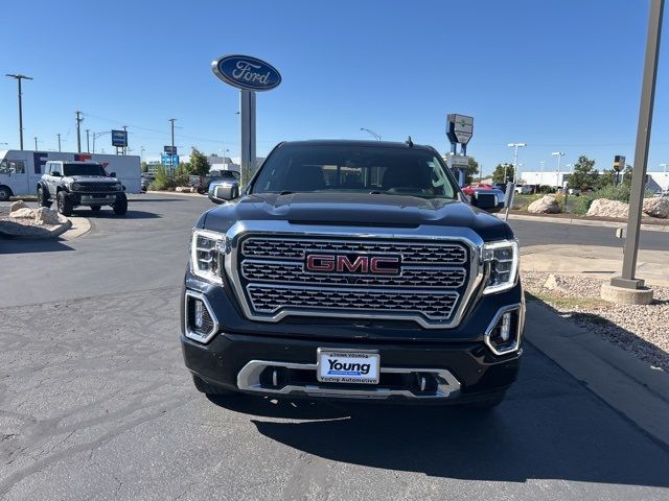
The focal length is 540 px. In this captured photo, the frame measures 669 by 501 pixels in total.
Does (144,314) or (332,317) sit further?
(144,314)

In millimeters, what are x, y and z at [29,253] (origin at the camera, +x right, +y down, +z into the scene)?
(-5835, 50, 10344)

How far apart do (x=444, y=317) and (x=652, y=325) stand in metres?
4.35

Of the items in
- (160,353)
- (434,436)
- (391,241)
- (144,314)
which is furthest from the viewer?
(144,314)

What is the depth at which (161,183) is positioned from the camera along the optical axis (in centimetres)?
5550

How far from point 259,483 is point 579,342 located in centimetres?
381

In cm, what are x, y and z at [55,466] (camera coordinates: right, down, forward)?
(-154, 119, 298)

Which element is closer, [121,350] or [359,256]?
[359,256]

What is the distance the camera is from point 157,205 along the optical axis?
93.3ft

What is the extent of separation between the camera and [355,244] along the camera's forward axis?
2.92 meters

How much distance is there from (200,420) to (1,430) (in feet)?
3.94

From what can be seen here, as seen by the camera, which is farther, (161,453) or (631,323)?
(631,323)

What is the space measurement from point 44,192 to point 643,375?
71.3 feet

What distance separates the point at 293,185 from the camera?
14.4 ft

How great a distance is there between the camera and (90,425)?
3467 mm

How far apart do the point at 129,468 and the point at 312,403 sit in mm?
1326

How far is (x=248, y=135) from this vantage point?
73.8 feet

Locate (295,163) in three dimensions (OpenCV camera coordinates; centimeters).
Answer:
(-34, -76, 469)

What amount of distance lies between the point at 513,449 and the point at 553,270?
23.3ft

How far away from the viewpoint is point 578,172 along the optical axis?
3098 inches

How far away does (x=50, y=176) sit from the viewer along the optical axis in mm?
20484

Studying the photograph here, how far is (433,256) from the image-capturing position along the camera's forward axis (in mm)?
2936

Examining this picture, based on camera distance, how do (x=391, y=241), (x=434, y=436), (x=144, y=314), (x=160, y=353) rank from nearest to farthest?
(x=391, y=241) → (x=434, y=436) → (x=160, y=353) → (x=144, y=314)
